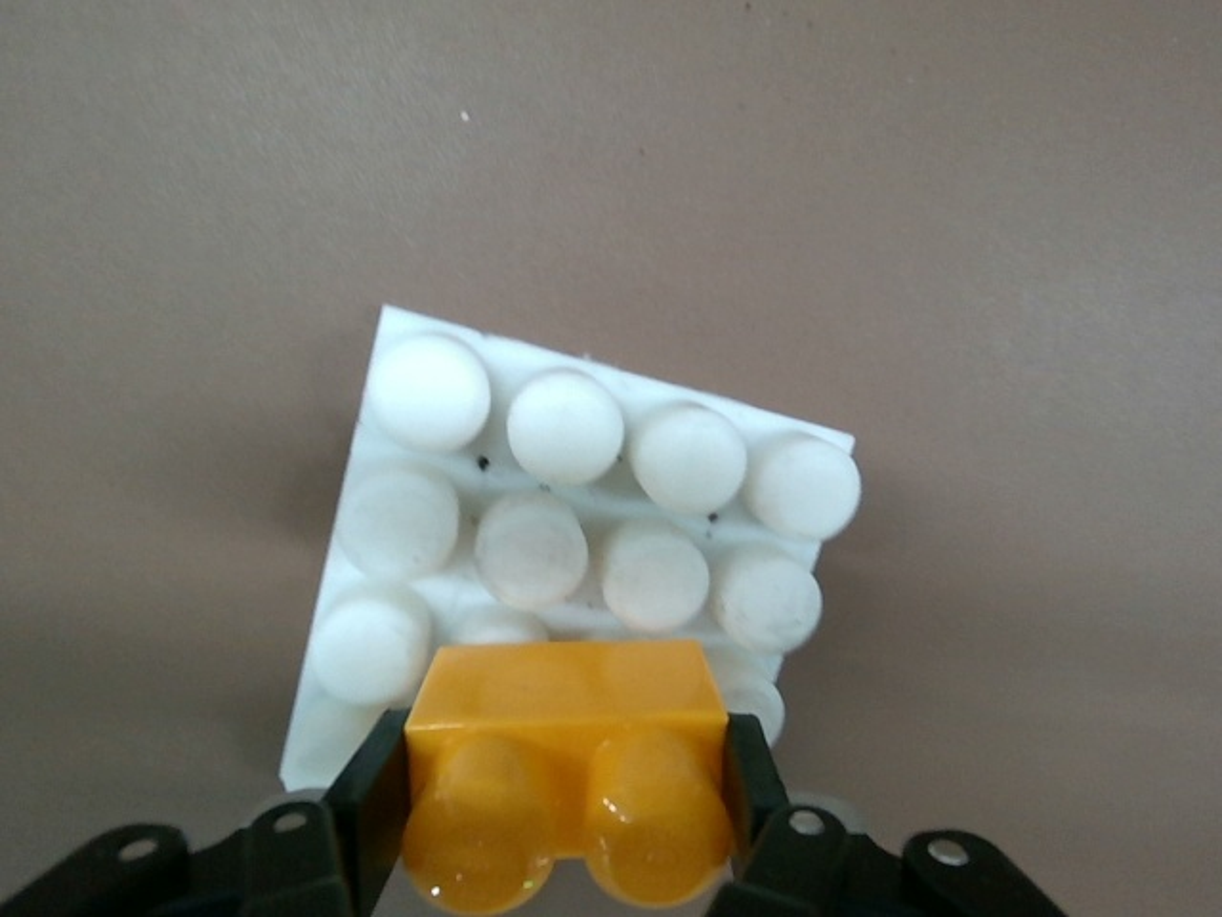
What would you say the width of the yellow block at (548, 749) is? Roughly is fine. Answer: Close to 6 centimetres.
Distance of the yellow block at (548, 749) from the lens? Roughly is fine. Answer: 14 centimetres from the camera.
